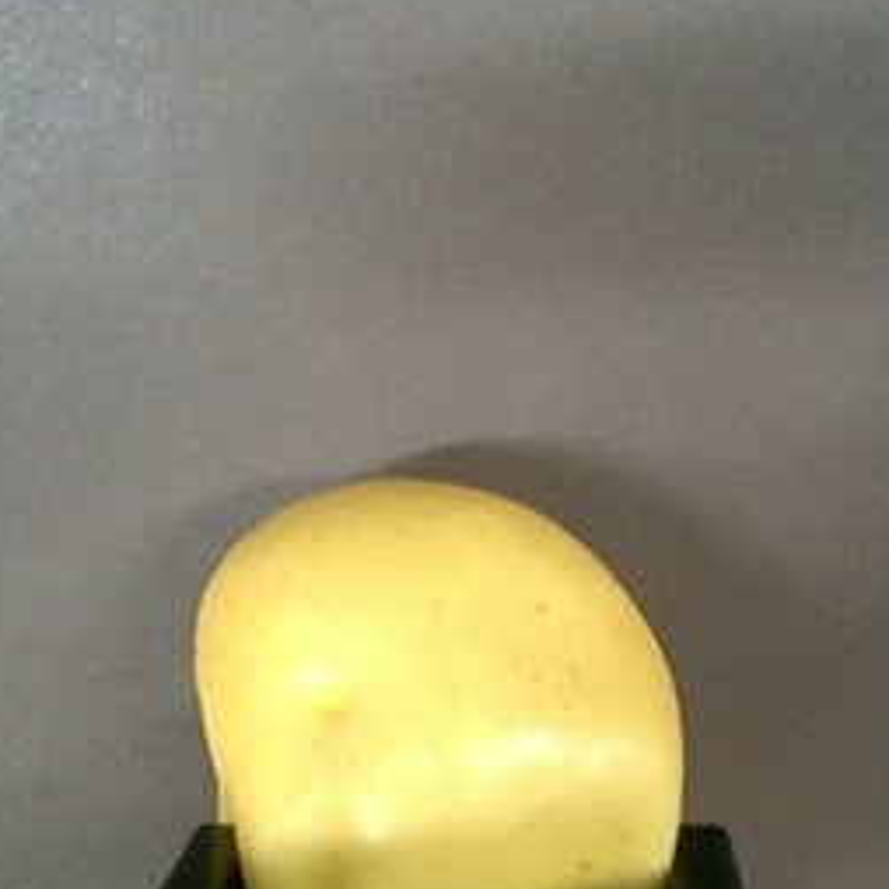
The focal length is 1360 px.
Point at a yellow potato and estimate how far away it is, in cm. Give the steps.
Location: (439, 691)
Edge pixels: (250, 885), (675, 841)
Apparent size = sqrt((675 - 250)^2 + (885 - 841)^2) = 427 px
Real size ≈ 4.6 cm
Distance from the camera = focal length * real size / apparent size = 1360 * 4.6 / 427 = 14.7 cm
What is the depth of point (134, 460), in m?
0.172
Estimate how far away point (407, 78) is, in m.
0.161
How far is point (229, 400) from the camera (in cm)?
17.0
